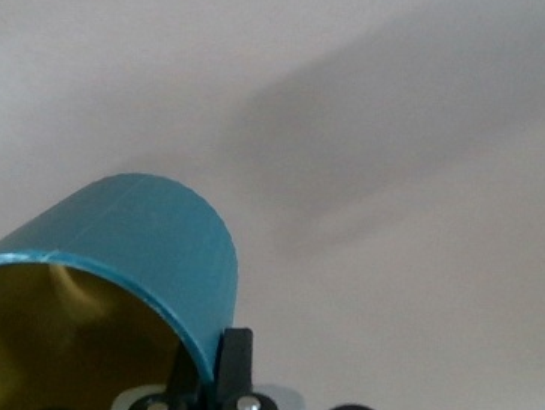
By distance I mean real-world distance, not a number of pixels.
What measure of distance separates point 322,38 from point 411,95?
0.186 feet

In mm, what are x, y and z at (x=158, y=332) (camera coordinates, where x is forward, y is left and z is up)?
(219, 42, -47)

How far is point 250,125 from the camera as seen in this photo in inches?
12.26

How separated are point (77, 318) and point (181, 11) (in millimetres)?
160

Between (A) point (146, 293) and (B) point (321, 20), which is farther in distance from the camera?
(B) point (321, 20)

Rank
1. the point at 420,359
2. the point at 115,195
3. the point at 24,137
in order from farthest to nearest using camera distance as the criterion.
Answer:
the point at 420,359 > the point at 24,137 > the point at 115,195

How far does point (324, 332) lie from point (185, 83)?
6.66 inches

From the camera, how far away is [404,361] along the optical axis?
0.368 m

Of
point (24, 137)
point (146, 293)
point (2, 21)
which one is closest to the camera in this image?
point (146, 293)

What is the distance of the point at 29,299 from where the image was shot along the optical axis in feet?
0.663

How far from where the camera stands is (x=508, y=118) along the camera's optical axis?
313 millimetres

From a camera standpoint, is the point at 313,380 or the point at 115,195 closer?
the point at 115,195

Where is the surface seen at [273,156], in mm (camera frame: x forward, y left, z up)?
(318, 0, 27)

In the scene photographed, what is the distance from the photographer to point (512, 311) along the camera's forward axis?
1.172ft

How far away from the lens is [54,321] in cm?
20.8

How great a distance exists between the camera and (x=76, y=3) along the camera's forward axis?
0.936 ft

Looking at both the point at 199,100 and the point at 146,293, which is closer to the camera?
the point at 146,293

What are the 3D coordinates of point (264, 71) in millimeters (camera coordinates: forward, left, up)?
(301, 5, 70)

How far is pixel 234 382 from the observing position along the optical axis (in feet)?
0.441

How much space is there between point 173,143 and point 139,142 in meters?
0.019

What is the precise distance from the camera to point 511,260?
1.130ft

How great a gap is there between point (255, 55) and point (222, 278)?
0.502 ft

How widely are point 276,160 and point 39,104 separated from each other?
0.429 ft
